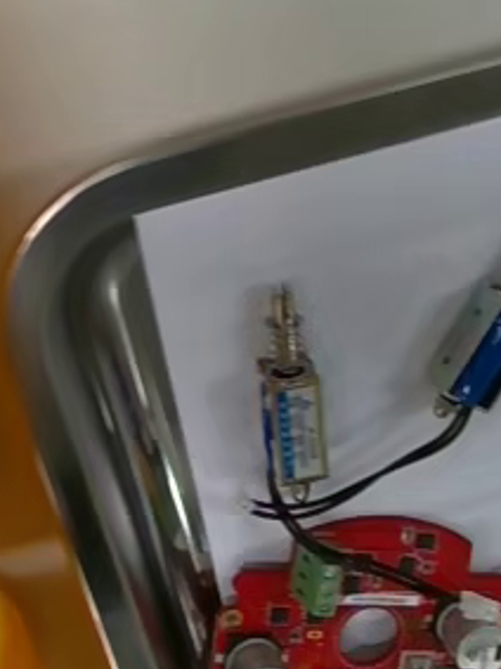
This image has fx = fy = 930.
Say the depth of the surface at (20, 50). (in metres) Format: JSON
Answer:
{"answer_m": 0.201}
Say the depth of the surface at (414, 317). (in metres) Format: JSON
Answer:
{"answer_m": 0.247}
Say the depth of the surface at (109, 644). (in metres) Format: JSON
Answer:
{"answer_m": 0.235}
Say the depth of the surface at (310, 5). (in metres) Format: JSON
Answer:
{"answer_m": 0.211}
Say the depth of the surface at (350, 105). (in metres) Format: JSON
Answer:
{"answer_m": 0.191}
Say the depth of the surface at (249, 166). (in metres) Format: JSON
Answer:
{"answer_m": 0.192}
